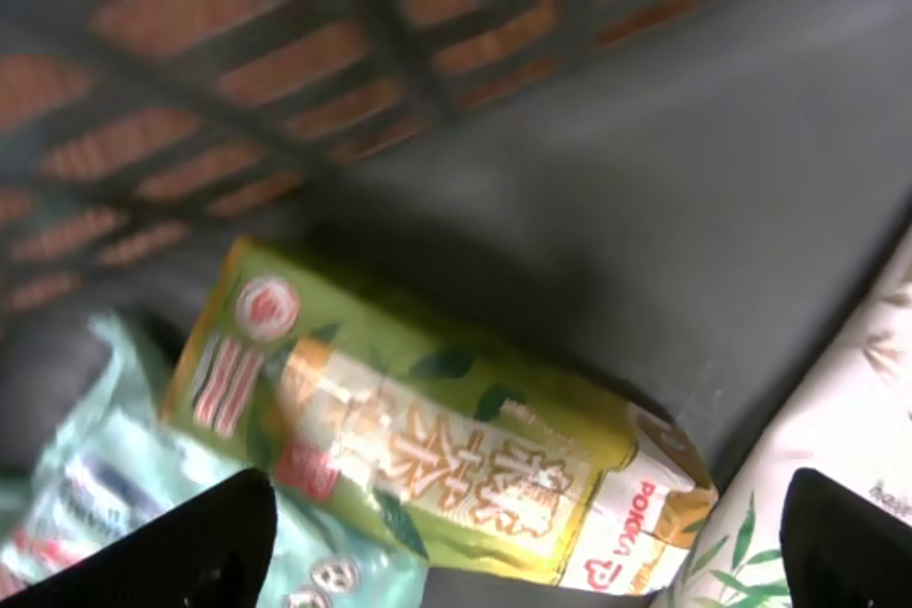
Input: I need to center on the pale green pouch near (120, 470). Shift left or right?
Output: left
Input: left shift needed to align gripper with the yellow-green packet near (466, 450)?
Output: Yes
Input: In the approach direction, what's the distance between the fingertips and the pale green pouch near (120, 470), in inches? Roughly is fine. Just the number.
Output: 2
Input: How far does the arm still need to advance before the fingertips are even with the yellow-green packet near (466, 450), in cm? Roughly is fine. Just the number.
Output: 3
